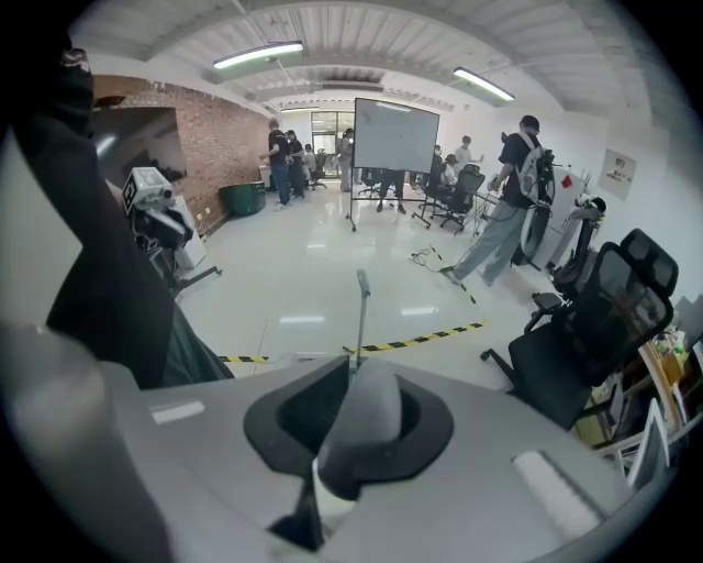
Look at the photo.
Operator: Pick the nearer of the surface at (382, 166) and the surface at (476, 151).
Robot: The surface at (382, 166)
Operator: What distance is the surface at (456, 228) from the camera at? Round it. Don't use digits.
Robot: Two hundred sixty-three centimetres
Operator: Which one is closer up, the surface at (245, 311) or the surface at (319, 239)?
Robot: The surface at (245, 311)
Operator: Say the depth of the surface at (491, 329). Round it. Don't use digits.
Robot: One hundred nine centimetres
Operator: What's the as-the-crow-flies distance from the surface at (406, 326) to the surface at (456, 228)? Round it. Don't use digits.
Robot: Two hundred forty-two centimetres
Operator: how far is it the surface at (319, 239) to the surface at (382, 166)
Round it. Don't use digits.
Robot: One hundred thirty-two centimetres
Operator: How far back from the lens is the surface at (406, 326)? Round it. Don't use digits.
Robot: One hundred fifteen centimetres
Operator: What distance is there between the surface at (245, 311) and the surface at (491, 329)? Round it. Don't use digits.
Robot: Two hundred one centimetres
